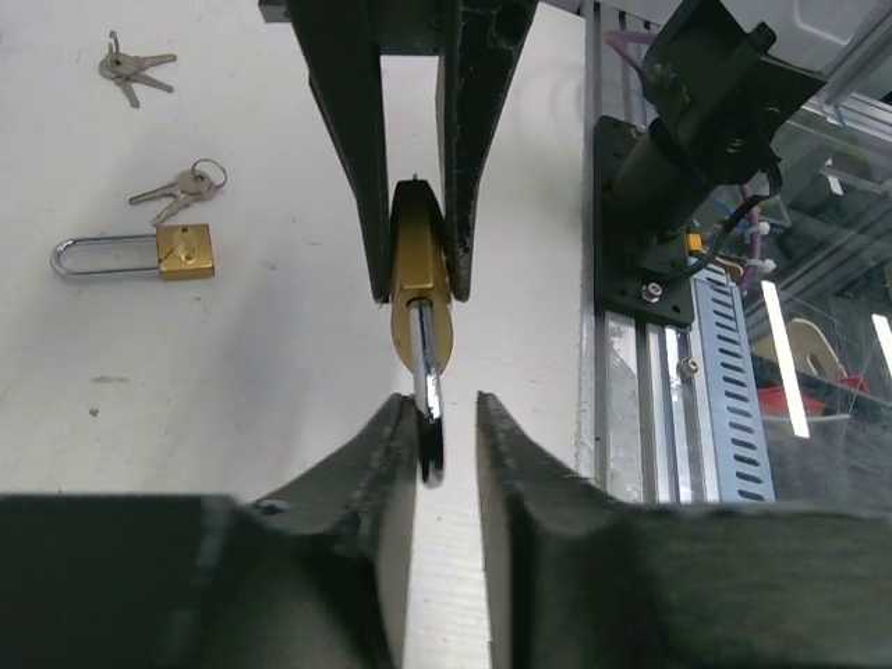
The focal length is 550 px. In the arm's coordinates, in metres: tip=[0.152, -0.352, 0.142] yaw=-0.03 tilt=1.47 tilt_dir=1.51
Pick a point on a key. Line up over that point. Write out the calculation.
Key: pixel (193, 187)
Going straight down, the gripper lands at: (379, 523)
Gap right in the image ≈ -0.124 m
Gap up in the image ≈ 0.175 m
Image right, in the arm's axes = (cos(yaw), sin(yaw)) = (cos(-0.03), sin(-0.03)) = (1.000, -0.030)
Image up, in the arm's axes = (-sin(yaw), cos(yaw)) = (0.030, 1.000)
Move = gap right × image right + gap up × image up = -0.124 × (1.000, -0.030) + 0.175 × (0.030, 1.000) = (-0.119, 0.179) m
New position = tip + move = (0.152, -0.352) + (-0.119, 0.179) = (0.033, -0.173) m
Distance to move = √((-0.119)² + 0.179²) = 0.215 m
Lined up to begin with (within 0.02 m)? 0.215 ≥ 0.02, so no
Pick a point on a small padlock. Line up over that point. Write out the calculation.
Small padlock: pixel (184, 244)
Going straight down, the gripper lands at: (379, 523)
Gap right in the image ≈ -0.115 m
Gap up in the image ≈ 0.128 m
Image right, in the arm's axes = (cos(yaw), sin(yaw)) = (cos(-0.03), sin(-0.03)) = (1.000, -0.030)
Image up, in the arm's axes = (-sin(yaw), cos(yaw)) = (0.030, 1.000)
Move = gap right × image right + gap up × image up = -0.115 × (1.000, -0.030) + 0.128 × (0.030, 1.000) = (-0.111, 0.131) m
New position = tip + move = (0.152, -0.352) + (-0.111, 0.131) = (0.041, -0.221) m
Distance to move = √((-0.111)² + 0.131²) = 0.172 m
Lined up to begin with (within 0.02 m)? 0.172 ≥ 0.02, so no
